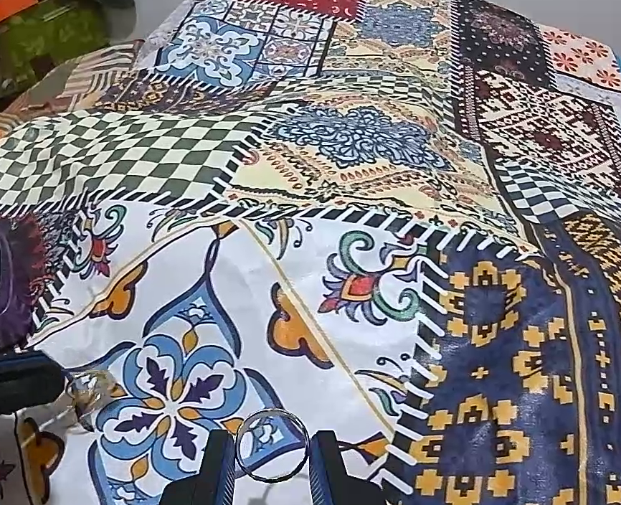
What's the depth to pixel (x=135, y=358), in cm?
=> 18.9 cm
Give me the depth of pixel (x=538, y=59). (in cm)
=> 53.9 cm
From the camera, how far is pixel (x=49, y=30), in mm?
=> 1248 mm
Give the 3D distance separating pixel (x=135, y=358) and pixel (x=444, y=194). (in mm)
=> 192 mm
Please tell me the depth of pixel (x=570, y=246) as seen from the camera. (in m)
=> 0.218 m
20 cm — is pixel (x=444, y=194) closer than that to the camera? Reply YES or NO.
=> NO
